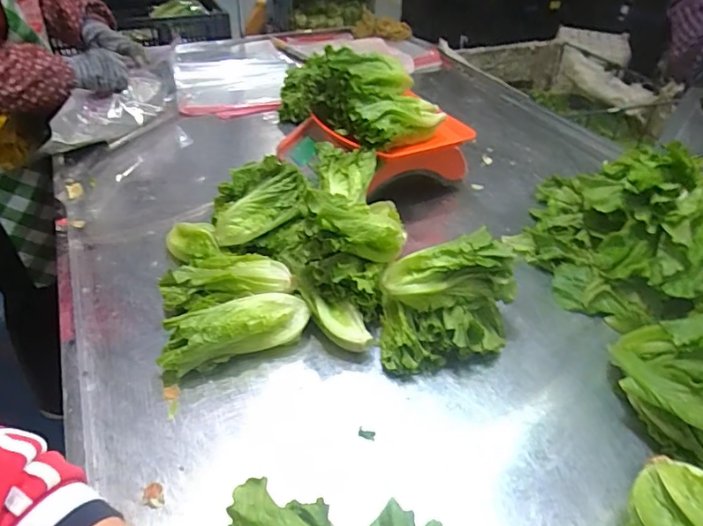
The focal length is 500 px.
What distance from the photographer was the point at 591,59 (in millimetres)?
2283

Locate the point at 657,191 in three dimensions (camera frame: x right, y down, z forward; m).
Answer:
(0.432, -0.102, 0.700)

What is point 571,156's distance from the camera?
1.116 m

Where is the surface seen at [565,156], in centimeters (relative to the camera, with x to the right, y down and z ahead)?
(47.9, -23.8, 110.7)

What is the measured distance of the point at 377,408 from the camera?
0.570 m

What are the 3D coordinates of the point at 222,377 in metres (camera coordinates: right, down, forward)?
(-0.154, 0.137, 0.592)

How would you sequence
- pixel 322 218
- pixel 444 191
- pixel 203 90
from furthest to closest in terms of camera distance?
pixel 203 90, pixel 444 191, pixel 322 218

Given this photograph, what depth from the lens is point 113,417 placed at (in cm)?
53.9

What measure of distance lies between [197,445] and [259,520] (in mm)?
129

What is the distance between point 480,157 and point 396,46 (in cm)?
91.7

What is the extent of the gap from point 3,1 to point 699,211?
1114 millimetres

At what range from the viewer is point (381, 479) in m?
0.508

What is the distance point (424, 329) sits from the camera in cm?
61.2

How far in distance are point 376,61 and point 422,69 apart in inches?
31.99

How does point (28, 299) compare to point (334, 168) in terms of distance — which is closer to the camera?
point (334, 168)

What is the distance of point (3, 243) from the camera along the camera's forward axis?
1026 millimetres

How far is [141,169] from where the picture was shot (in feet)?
3.765

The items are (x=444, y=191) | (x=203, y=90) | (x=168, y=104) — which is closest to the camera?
(x=444, y=191)

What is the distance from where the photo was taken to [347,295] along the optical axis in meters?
0.628

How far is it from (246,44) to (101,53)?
0.646 m

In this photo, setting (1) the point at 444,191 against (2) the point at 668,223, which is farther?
(1) the point at 444,191

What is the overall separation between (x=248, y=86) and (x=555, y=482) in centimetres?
120.6

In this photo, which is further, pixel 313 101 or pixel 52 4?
pixel 52 4
